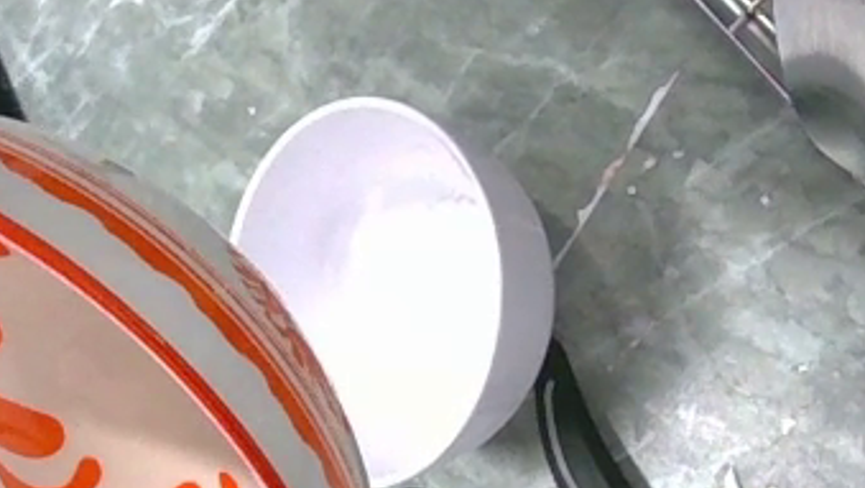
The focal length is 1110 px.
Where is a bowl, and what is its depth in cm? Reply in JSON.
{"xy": [386, 226], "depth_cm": 36.4}
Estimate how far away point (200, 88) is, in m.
0.44
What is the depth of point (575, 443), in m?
0.32
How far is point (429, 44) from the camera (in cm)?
36.4
